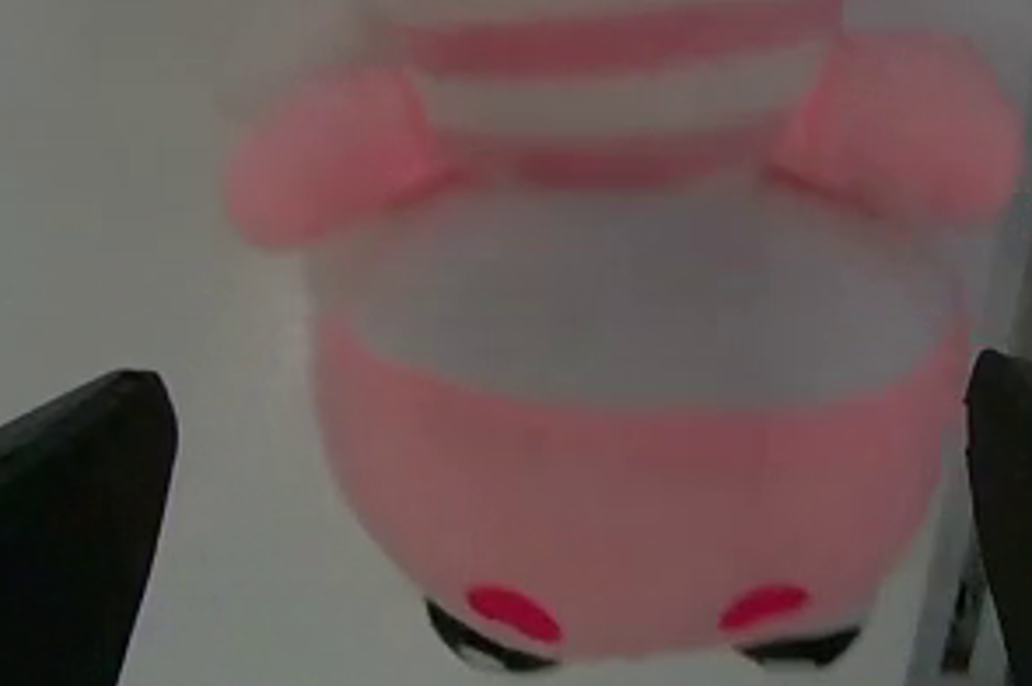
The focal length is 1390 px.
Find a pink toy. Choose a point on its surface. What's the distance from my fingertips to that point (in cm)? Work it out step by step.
Where the fingertips would meet: at (563, 392), depth ≈ 14.9 cm
Pink toy: at (641, 323), depth ≈ 21.3 cm
Forward = object depth - fingertip depth = 21.3 - 14.9 = 6.4 cm
Right of the fingertips ≈ 1.0 cm
Down from the fingertips ≈ -0.2 cm
Straight-line distance = √(forward² + right² + down²) = √(6.4² + 1.0² + (-0.2)²) = 6.5 cm
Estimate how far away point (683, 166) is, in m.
0.218
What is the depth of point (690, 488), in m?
0.212
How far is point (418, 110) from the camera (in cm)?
23.8
